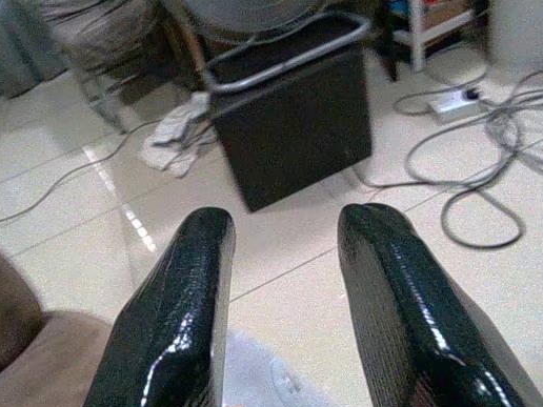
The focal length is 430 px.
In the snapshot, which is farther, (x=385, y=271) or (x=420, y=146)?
(x=420, y=146)

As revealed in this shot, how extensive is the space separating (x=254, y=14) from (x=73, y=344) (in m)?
0.724

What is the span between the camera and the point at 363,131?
42.04 inches

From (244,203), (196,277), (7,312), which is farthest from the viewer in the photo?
(244,203)

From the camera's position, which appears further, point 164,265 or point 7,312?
point 7,312

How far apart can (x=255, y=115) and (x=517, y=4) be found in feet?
2.507

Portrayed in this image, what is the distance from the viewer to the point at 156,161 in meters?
1.362

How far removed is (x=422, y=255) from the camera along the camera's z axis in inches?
2.89

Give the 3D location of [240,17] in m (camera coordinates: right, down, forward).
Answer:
(-0.067, -0.398, 0.897)

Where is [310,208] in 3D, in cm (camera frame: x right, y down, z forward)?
(9.4, 1.2, 104.7)

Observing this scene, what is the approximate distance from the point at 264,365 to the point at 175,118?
1100 mm

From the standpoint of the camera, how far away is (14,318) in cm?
49.0

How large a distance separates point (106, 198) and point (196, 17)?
2.180ft

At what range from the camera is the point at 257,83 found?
923 mm

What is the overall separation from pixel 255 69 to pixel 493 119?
2.050 feet

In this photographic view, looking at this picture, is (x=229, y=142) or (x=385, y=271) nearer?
(x=385, y=271)

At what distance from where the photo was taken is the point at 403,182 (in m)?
1.030

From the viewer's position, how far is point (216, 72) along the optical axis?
1.014m

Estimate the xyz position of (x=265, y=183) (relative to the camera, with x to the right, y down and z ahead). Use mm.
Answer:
(-15, -49, 1047)

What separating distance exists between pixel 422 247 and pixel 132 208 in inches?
48.79

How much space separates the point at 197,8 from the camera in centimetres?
87.3

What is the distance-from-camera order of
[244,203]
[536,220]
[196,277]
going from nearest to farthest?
[196,277] < [536,220] < [244,203]

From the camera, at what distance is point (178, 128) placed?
1.329m
